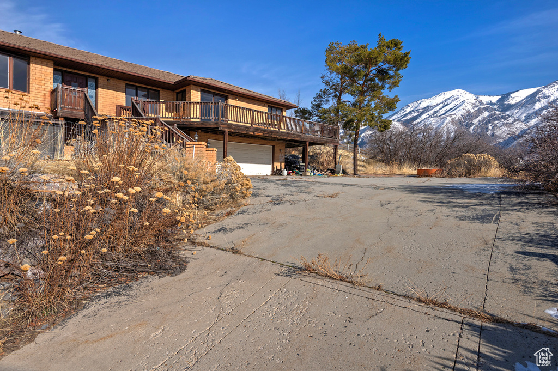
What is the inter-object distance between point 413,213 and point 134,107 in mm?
13824

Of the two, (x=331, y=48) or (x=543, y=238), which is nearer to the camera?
(x=543, y=238)

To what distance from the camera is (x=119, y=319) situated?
256 centimetres

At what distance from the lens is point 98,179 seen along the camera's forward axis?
3457 mm

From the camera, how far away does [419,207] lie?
221 inches

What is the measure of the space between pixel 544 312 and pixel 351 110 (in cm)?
2159

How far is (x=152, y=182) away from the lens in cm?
421

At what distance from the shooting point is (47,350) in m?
2.18

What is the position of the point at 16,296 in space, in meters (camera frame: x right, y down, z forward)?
(-2.37, 1.00, 2.64)

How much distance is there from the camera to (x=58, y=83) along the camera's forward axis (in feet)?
46.5

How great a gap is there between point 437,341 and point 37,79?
57.4ft

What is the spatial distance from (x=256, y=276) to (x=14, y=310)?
2.18 meters

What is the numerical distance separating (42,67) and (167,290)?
15.5m

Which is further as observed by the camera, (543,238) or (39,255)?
(543,238)

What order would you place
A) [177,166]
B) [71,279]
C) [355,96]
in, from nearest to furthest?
1. [71,279]
2. [177,166]
3. [355,96]

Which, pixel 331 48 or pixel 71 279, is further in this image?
pixel 331 48

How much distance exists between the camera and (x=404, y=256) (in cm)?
345

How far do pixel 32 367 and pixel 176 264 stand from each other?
1.69 meters

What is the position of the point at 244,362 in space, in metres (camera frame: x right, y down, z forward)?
(-0.23, 1.22, 2.02)

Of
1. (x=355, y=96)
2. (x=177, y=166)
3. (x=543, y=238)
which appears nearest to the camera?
(x=543, y=238)

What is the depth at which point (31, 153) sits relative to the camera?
12.7 ft

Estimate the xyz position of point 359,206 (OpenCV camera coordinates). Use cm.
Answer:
(168, 43, 609)

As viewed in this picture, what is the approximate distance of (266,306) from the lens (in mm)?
2674
